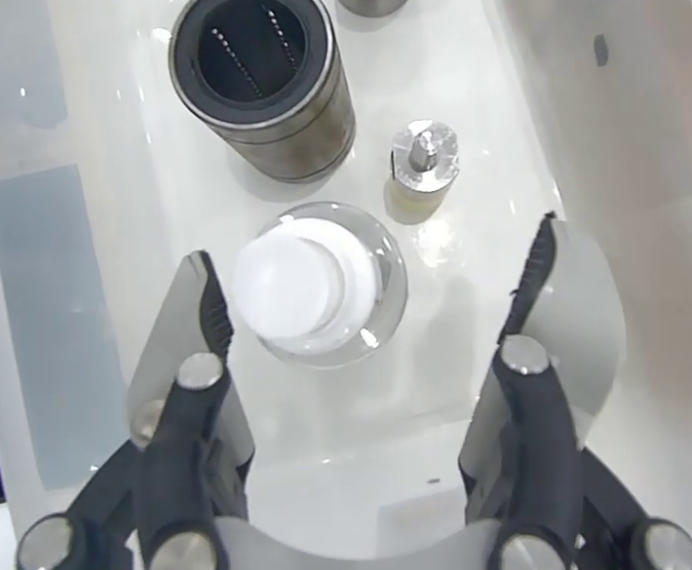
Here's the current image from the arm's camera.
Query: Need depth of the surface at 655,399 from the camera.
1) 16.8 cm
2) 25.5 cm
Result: 1
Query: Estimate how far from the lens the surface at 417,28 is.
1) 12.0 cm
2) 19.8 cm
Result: 2
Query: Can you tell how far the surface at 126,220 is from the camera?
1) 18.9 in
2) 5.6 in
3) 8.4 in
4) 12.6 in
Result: 3
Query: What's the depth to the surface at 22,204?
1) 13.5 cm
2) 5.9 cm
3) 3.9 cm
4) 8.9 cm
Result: 1
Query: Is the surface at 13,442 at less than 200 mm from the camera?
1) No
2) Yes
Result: 2
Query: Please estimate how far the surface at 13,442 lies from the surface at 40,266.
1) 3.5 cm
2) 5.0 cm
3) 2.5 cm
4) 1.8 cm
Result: 2
